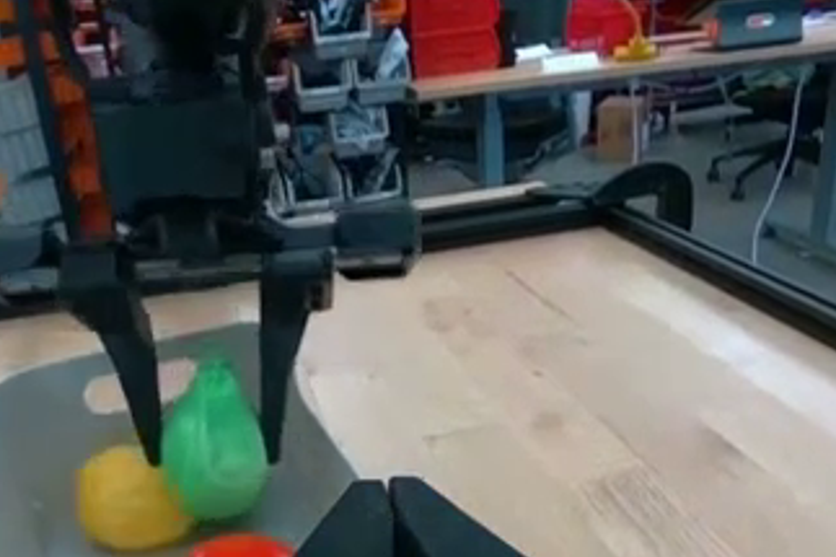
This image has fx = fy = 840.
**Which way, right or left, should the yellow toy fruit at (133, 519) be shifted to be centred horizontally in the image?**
right

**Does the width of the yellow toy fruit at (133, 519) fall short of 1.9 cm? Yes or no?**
no

